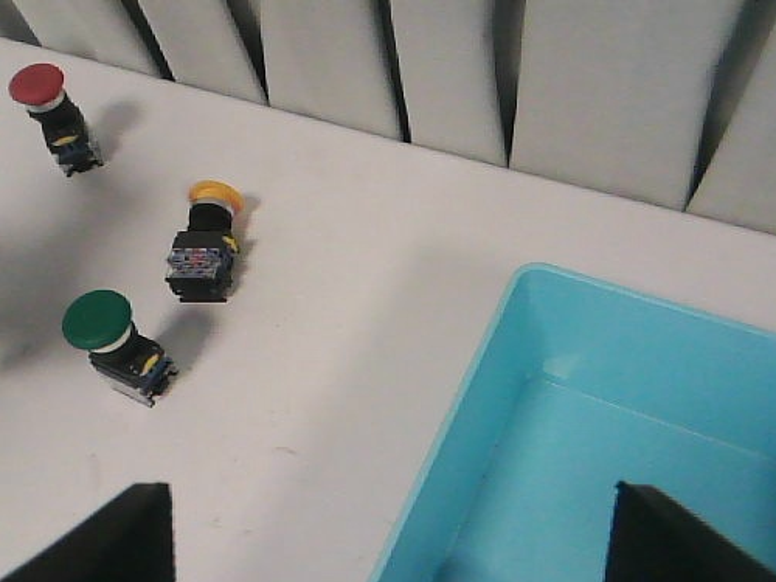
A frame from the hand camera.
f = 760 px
The red button at (39, 84) has a depth from the camera of 53.6 cm.
The z-distance from the camera to the green-capped button at (97, 318) is 42.6 cm.
The green-capped button at (97, 318) is approximately 3.9 cm in width.
Edge to edge, the red button at (39, 84) spans 3.8 cm.
A string stretched from the green-capped button at (97, 318) to the red button at (39, 84) would measure 21.6 cm.
